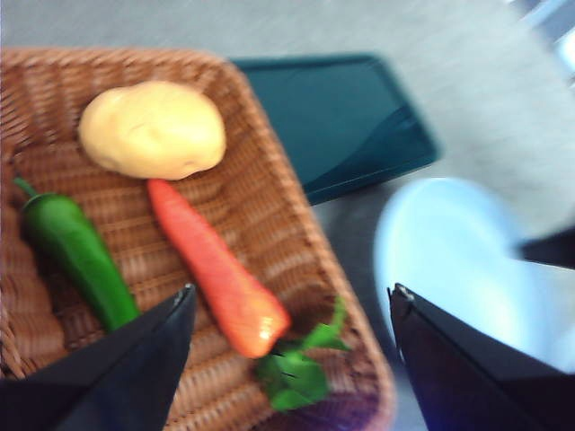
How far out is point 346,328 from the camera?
27.3 centimetres

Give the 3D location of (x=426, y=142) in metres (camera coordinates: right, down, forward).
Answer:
(0.159, -0.089, 0.494)

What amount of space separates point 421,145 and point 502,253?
0.152 meters

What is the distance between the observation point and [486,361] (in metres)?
0.071

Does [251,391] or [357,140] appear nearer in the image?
[251,391]

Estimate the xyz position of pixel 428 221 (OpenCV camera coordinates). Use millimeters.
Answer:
(139, 5, 426)

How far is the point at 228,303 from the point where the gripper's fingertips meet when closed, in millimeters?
132

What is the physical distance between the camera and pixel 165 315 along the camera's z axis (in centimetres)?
9.0

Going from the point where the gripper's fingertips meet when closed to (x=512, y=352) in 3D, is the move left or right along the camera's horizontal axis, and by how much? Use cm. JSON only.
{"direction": "right", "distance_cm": 3.9}

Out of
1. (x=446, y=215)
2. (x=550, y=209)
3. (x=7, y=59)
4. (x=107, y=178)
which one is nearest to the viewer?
(x=7, y=59)

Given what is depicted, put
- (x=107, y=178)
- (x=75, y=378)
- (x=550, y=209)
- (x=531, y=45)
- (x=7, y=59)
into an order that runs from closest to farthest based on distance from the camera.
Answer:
(x=75, y=378)
(x=7, y=59)
(x=107, y=178)
(x=550, y=209)
(x=531, y=45)

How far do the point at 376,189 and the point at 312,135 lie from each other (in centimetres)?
8.7

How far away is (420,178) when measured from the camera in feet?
1.527

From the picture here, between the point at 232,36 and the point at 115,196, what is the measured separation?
0.229 meters

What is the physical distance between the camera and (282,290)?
0.298 meters

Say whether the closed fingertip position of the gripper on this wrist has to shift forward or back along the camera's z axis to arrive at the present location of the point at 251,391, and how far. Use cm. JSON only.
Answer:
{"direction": "back", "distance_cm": 6.2}

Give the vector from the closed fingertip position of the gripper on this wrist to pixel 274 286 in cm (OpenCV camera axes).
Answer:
(-1.5, 2.6, 16.9)

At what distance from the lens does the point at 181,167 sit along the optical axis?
0.278 metres

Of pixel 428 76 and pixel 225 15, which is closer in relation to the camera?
pixel 225 15

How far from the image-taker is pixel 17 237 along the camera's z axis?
0.747 ft

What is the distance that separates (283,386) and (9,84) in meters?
0.250

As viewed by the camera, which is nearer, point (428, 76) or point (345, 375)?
point (345, 375)

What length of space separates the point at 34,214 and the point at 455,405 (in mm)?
250

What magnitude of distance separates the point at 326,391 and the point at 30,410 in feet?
0.173

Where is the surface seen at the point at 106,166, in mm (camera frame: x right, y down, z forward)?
(-123, -32, 268)

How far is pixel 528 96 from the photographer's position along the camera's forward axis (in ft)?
2.236

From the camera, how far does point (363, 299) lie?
0.358m
